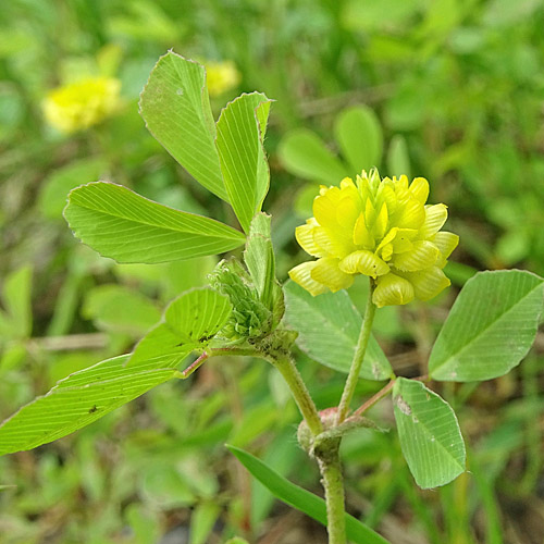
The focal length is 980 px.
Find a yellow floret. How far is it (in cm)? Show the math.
Location: (376, 239)
Endpoints: (296, 235), (457, 242)
Size in pixels = √((457 − 296)² + (242 − 235)²) = 161 px
Actual size ≈ 1.1 cm
Distance from the camera = focal length × actual size ÷ size in pixels = 980 × 1.1 ÷ 161 = 6.7 cm
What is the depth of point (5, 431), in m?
0.059
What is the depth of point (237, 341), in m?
0.064
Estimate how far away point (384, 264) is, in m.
0.065
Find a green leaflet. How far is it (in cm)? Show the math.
Location: (143, 227)
Endpoints: (64, 210), (240, 245)
Size in pixels = √((240 − 64)² + (245 − 210)²) = 179 px
Actual size ≈ 1.3 cm
Distance from the camera = focal length × actual size ÷ size in pixels = 980 × 1.3 ÷ 179 = 7.1 cm
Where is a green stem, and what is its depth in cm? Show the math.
Location: (357, 358)
Endpoints: (340, 423), (373, 282)
Size in pixels = √((373 − 340)² + (423 − 282)²) = 145 px
Actual size ≈ 1.0 cm
Distance from the camera = focal length × actual size ÷ size in pixels = 980 × 1.0 ÷ 145 = 6.8 cm
